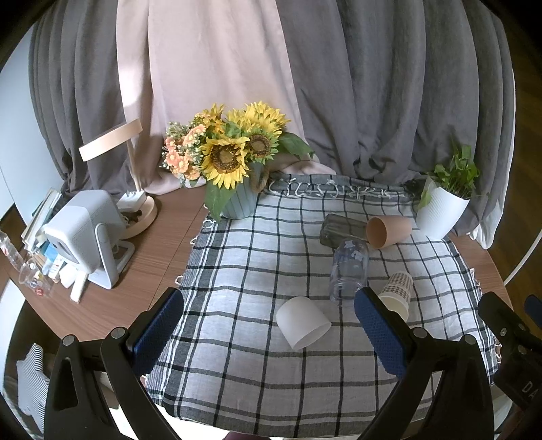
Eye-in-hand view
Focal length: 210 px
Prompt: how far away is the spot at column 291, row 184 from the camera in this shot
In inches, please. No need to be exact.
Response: That's 23 in.

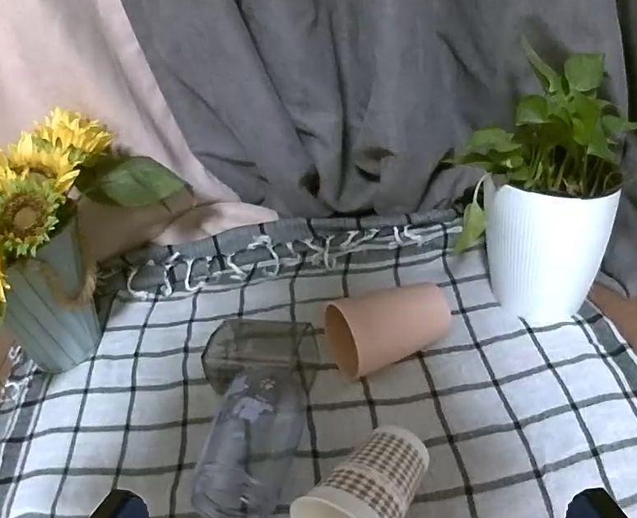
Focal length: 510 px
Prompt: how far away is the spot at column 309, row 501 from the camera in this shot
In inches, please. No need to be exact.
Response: That's 12 in.

